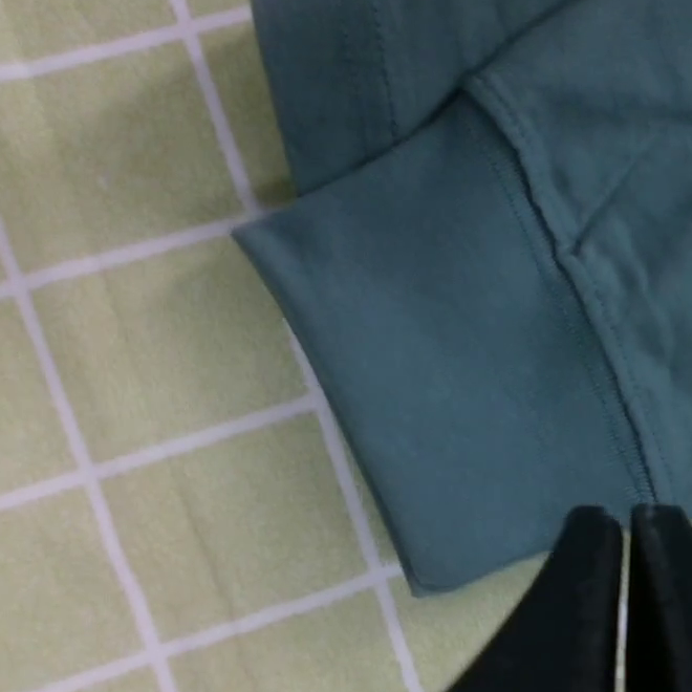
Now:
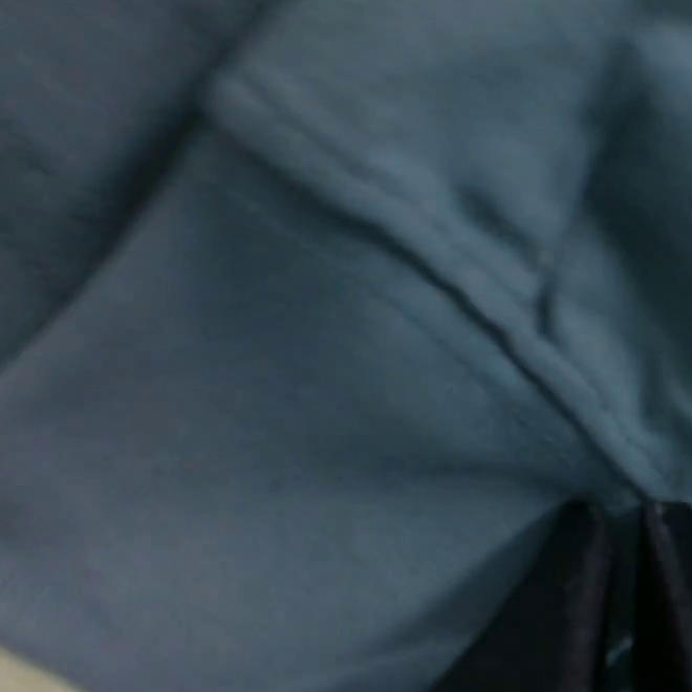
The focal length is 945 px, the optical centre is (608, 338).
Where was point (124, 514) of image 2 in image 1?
[424, 379]
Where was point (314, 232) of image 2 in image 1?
[549, 250]
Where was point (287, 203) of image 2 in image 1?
[540, 235]
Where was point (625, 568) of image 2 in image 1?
on the gripper
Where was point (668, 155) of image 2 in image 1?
out of view
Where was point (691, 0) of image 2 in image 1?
out of view
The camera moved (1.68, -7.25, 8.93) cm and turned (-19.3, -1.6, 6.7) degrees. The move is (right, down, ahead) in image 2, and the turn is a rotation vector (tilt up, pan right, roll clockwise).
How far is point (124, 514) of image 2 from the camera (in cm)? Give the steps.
In image 1: (424, 379)
Lens distortion: small
Without the rotation = (424, 379) rotated by (19.3, 1.6, -6.7) degrees = (432, 75)
Shift in y = 75 - 514 = -439 px
Pixels from centre = 75 - 338 = -263 px
Depth = (focal length × move down - pixels from centre × move ahead) / shift = (945 × (-7.25) - (-263) × 8.93) / (-439) = (-6851.25 - (-2348.59)) / (-439) = -4502.66 / (-439) = 10.3 cm
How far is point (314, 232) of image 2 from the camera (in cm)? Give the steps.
In image 1: (549, 250)
Lens distortion: small
Without the rotation = (549, 250) rotated by (19.3, 1.6, -6.7) degrees = (541, -87)
Shift in y = -87 - 232 = -319 px
Pixels from centre = -87 - 338 = -425 px
Depth = (focal length × move down - pixels from centre × move ahead) / shift = (945 × (-7.25) - (-425) × 8.93) / (-319) = (-6851.25 - (-3795.25)) / (-319) = -3056 / (-319) = 9.6 cm
